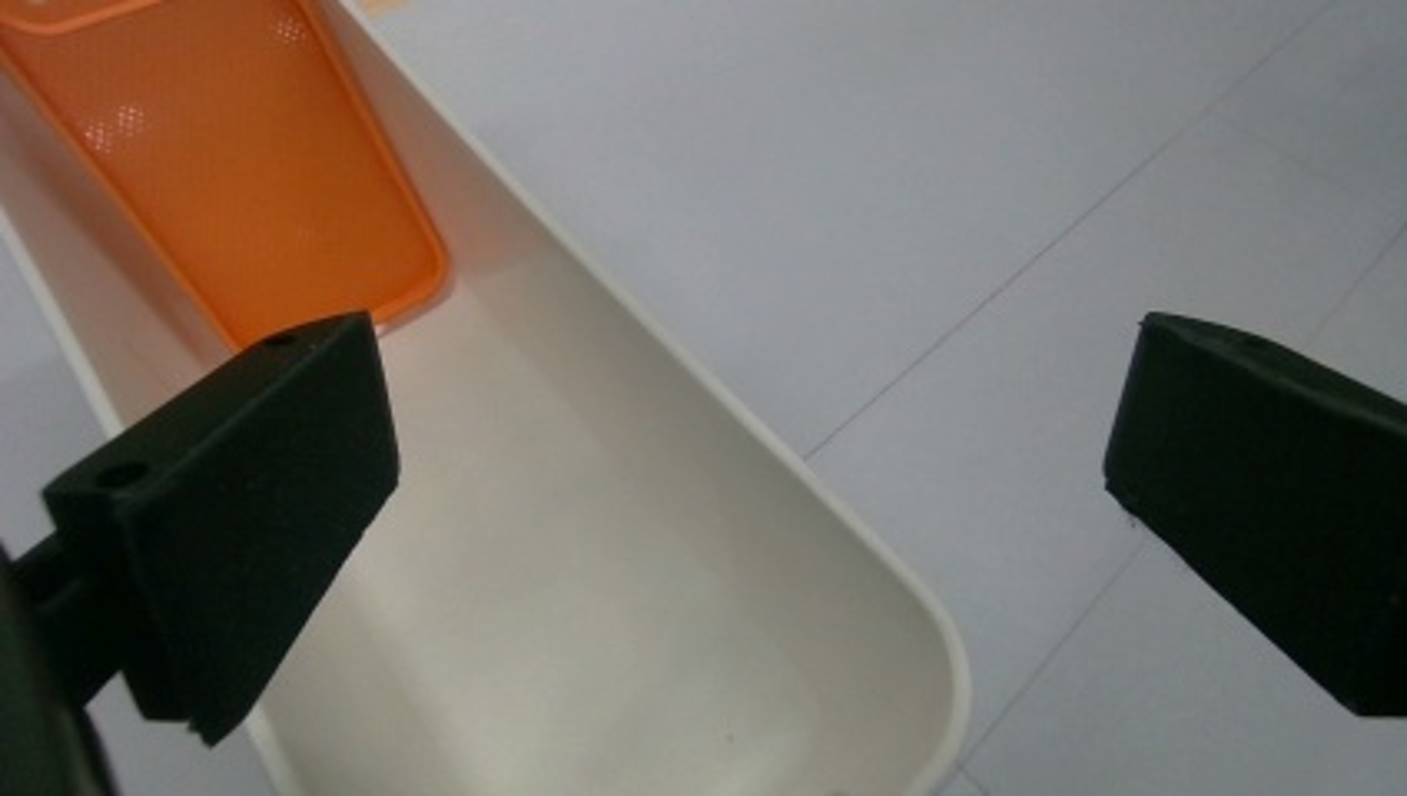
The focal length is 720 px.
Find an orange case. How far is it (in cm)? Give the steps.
Location: (233, 170)
Endpoints: (130, 219), (342, 54)
Apparent size = sqrt((342 - 130)**2 + (219 - 54)**2) = 269 px
Actual size ~ 7.8 cm
Depth = focal length * actual size / apparent size = 720 * 7.8 / 269 = 20.9 cm
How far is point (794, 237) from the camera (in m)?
0.28
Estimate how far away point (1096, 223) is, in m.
0.29
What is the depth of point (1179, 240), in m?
0.29
